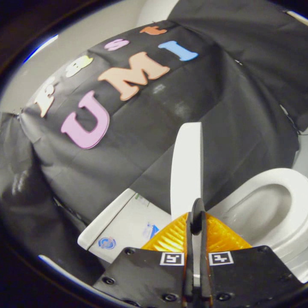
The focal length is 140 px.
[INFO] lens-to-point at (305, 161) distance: 43 centimetres
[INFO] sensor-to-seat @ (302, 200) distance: 13 centimetres
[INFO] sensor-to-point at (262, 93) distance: 59 centimetres
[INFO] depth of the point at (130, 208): 39 centimetres
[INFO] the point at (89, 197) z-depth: 67 centimetres
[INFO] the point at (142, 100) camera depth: 66 centimetres
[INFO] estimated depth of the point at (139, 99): 66 centimetres
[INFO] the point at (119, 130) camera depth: 67 centimetres
